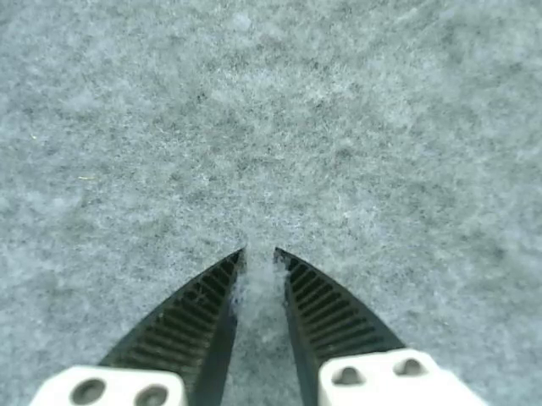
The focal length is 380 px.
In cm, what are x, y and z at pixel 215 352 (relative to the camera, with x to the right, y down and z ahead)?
(-1.4, 3.6, 9.3)

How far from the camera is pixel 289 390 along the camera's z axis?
0.416 feet

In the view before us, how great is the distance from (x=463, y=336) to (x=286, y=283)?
60mm

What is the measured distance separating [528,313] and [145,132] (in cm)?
14.2

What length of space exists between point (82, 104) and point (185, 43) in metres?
0.044

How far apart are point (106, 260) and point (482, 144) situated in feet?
0.439

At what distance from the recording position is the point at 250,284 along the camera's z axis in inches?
5.12

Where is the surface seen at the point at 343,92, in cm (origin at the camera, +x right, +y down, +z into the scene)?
(2.5, -3.8, 13.1)

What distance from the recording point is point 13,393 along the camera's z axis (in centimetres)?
13.5

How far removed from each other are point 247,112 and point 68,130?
6.6 centimetres

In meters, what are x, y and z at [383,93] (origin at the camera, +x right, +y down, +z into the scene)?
(0.038, -0.038, 0.130)

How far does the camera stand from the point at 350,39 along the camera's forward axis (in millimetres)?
132

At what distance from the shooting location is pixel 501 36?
127 mm

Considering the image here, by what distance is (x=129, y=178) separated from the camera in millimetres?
136

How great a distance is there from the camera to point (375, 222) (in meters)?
0.128

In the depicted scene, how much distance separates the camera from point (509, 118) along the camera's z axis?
0.126 metres

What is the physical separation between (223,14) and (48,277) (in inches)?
4.43

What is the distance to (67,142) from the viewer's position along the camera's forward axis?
13.9 cm
